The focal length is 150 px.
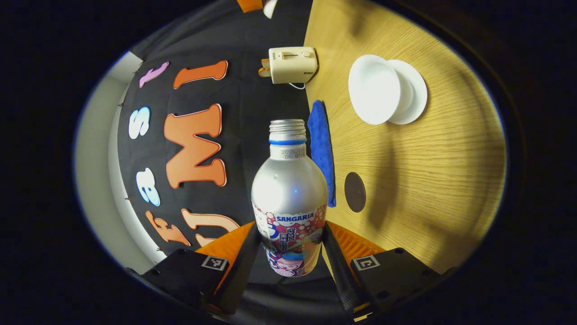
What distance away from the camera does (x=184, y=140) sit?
0.48m

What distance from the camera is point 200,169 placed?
0.50m

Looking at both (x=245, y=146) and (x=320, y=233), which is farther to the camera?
(x=245, y=146)

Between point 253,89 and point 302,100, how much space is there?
8.52 inches

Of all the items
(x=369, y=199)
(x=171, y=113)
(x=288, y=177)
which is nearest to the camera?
(x=288, y=177)

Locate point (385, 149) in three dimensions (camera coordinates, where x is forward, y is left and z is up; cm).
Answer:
(16.6, -13.4, 2.4)

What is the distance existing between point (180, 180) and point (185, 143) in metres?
0.18

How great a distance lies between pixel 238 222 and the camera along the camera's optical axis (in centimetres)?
53.7

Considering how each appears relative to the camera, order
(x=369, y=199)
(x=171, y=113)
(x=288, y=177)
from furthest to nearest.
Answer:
(x=171, y=113) > (x=369, y=199) > (x=288, y=177)

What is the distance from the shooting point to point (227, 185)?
20.42 inches

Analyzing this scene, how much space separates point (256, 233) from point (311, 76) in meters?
0.53

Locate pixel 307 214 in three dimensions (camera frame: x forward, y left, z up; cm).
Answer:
(9.2, -1.3, -3.7)

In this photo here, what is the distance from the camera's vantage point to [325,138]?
0.38 m

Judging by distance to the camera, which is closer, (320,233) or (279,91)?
(320,233)

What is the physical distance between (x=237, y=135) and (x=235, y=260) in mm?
512

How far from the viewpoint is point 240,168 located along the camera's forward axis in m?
0.52

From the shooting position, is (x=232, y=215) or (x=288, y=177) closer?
(x=288, y=177)

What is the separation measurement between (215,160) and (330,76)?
497 mm

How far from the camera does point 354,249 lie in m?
0.08

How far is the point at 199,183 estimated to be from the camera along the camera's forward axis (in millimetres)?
509

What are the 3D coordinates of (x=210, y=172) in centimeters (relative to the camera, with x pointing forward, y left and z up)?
(50.3, 30.0, -3.1)

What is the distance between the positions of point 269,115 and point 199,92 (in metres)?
0.38

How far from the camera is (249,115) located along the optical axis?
0.53 meters
